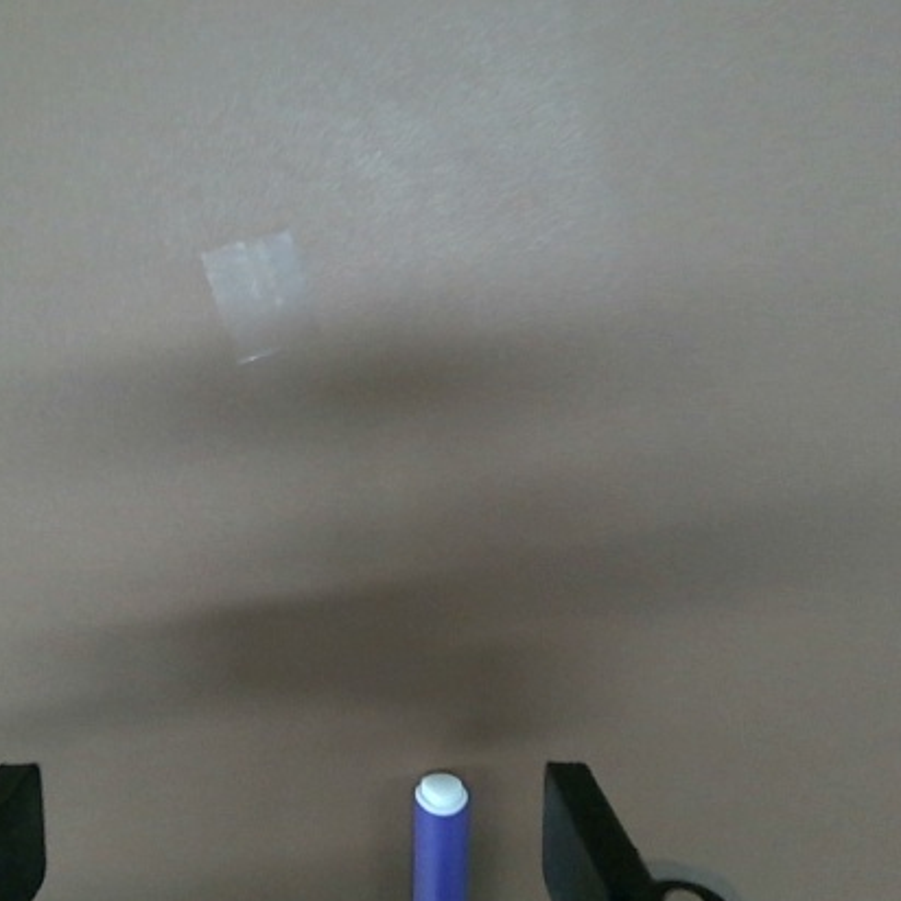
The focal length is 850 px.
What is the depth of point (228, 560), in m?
0.238
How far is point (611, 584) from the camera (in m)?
0.235
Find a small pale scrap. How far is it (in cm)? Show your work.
Position in the image: (256, 276)
Edge pixels: (244, 242), (280, 348)
Size in the image = sqrt((280 - 244)^2 + (348 - 242)^2) = 112 px
Physical size: about 2.9 cm
Depth = focal length * physical size / size in the image = 850 * 2.9 / 112 = 22.0 cm
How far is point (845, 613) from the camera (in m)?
0.234
